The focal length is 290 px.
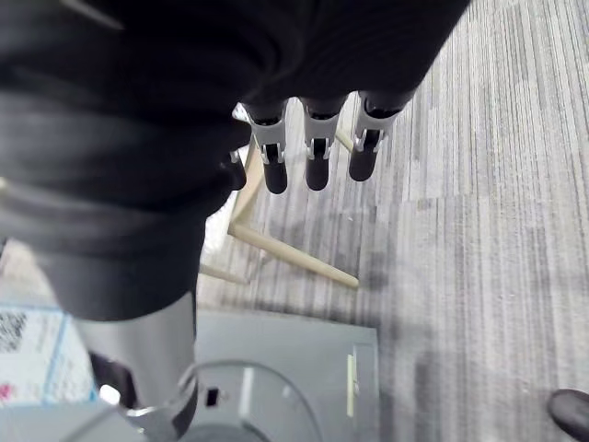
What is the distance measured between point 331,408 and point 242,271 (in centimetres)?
51.7

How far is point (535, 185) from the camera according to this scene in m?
0.531

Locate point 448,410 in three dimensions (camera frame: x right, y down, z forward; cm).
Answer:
(28.2, 29.5, 49.0)

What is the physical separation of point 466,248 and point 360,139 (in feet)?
1.697

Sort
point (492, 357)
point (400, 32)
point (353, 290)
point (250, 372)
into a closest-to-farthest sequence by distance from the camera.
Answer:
1. point (400, 32)
2. point (250, 372)
3. point (492, 357)
4. point (353, 290)

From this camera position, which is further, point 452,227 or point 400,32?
point 452,227

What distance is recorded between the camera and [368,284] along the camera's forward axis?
632mm

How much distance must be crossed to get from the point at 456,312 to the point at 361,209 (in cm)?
29.5

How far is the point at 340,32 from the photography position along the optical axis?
6.3 centimetres

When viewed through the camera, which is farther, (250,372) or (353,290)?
(353,290)

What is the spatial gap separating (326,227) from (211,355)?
51.4 centimetres

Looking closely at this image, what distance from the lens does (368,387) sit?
521 mm

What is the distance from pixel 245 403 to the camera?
31.0cm

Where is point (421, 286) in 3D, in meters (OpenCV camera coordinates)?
(0.275, 0.102, 0.572)

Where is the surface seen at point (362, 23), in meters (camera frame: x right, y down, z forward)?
(0.017, -0.045, 0.061)

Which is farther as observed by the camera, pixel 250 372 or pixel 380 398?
pixel 380 398

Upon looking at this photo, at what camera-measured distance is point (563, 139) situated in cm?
52.7

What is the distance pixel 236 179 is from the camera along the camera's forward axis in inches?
3.15

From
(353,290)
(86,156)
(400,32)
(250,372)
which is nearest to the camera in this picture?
(86,156)

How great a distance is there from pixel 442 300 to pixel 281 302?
1.217 feet

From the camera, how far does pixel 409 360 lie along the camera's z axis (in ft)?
1.779

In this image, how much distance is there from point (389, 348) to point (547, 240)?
1.077ft

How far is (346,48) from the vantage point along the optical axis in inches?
2.67
